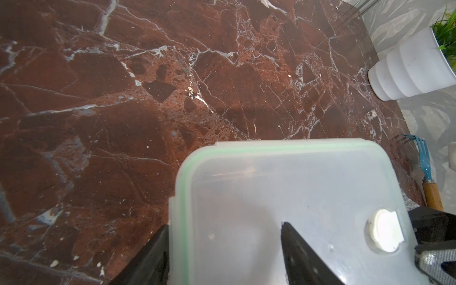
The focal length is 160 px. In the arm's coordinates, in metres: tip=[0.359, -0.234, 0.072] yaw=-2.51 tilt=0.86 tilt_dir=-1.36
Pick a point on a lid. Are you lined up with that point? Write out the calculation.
Lid: pixel (319, 184)
Spot straight below the gripper: (195, 217)
Gap right in the image ≈ 0.069 m
Gap up in the image ≈ 0.026 m
Image right, in the arm's axes = (cos(yaw), sin(yaw)) = (cos(-2.51), sin(-2.51)) = (-0.807, -0.590)
Image up, in the arm's axes = (-sin(yaw), cos(yaw)) = (0.590, -0.807)
Move = gap right × image right + gap up × image up = 0.069 × (-0.807, -0.590) + 0.026 × (0.590, -0.807) = (-0.040, -0.062) m
Goal = tip + move = (0.359, -0.234) + (-0.040, -0.062) = (0.319, -0.296) m
Distance to move = √((-0.040)² + (-0.062)²) = 0.074 m
Lined up (within 0.02 m)? 0.074 ≥ 0.02, so no
